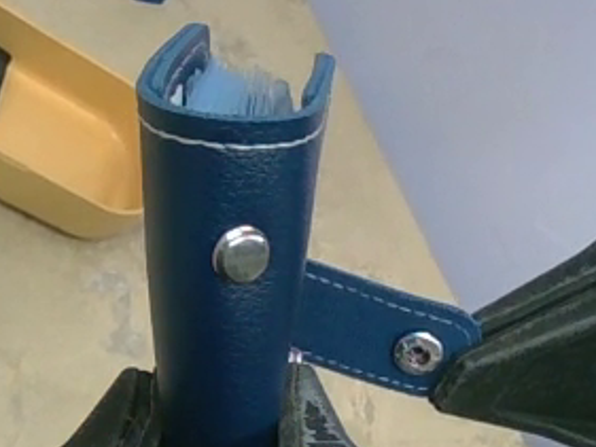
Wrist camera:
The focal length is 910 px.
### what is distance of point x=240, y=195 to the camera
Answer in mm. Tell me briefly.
The camera is 99 millimetres from point x=240, y=195.

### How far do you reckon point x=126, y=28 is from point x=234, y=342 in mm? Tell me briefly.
The distance is about 584 millimetres.

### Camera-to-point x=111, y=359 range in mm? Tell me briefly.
Around 523 millimetres.

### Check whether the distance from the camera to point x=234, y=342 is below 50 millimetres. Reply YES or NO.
NO.

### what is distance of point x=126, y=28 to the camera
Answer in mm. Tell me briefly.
Close to 655 millimetres.

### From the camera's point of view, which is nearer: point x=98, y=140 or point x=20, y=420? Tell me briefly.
Point x=20, y=420, I think.

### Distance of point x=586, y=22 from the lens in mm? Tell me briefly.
728 millimetres.

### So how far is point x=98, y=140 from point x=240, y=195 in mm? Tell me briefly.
About 500 millimetres apart.

